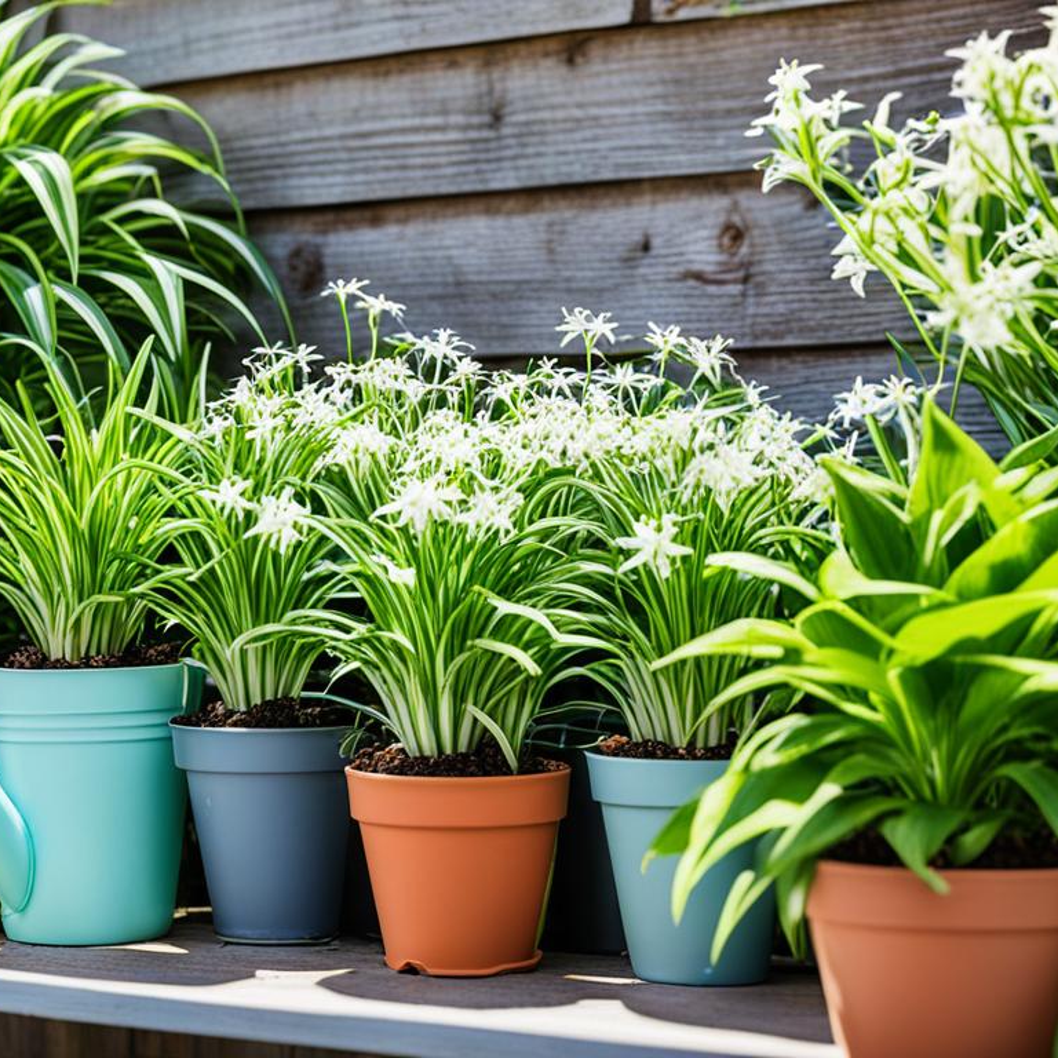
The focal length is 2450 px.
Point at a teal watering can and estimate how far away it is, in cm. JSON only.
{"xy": [46, 777], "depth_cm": 151.1}
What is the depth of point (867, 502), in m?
1.266
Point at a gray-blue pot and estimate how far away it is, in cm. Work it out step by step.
Location: (652, 886)
Edges: (620, 758), (719, 984)
Size in the image = √((719 − 620)² + (984 − 758)²) = 247 px
True size ≈ 13.9 cm
Distance = focal length × true size ÷ size in the image = 2450 × 13.9 ÷ 247 = 137.9 cm
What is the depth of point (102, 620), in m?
1.554
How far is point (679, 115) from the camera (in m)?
1.700
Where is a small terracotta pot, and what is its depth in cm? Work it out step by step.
Location: (460, 865)
Edges: (441, 779), (482, 976)
Size in the image = √((482 − 441)² + (976 − 779)²) = 201 px
True size ≈ 11.5 cm
Distance = focal length × true size ÷ size in the image = 2450 × 11.5 ÷ 201 = 140.2 cm
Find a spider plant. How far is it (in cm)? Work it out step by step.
Location: (447, 543)
Edges: (440, 332), (462, 751)
Size in the image = √((462 − 440)² + (751 − 332)²) = 420 px
True size ≈ 24.6 cm
Distance = focal length × true size ÷ size in the image = 2450 × 24.6 ÷ 420 = 143.5 cm
